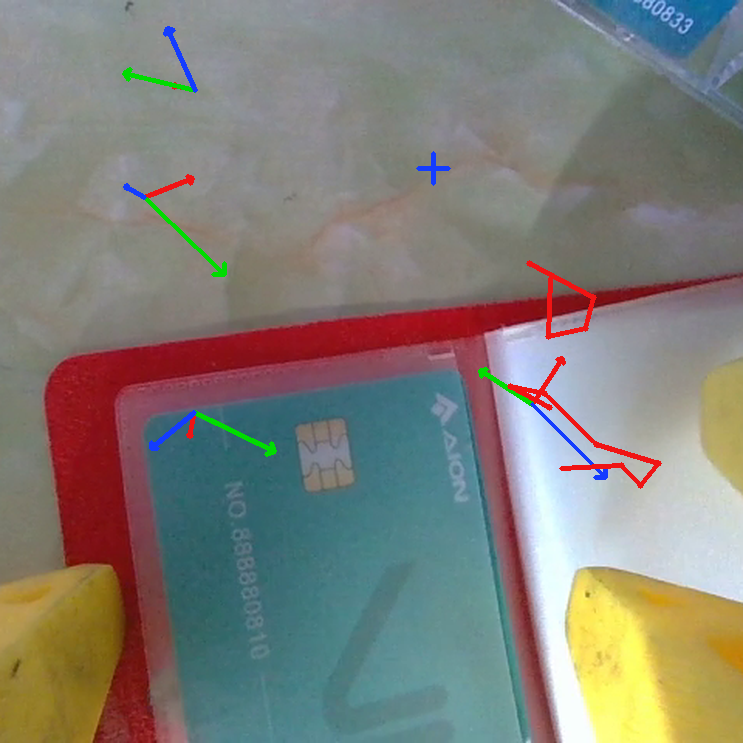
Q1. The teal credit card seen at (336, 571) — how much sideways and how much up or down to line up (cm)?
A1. To point right at the teal credit card seen at (336, 571), I need to shift 0.1 cm left and 0.4 cm down.

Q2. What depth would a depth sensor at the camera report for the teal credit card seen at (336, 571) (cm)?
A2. The teal credit card seen at (336, 571) is at a depth of 9.8 cm.

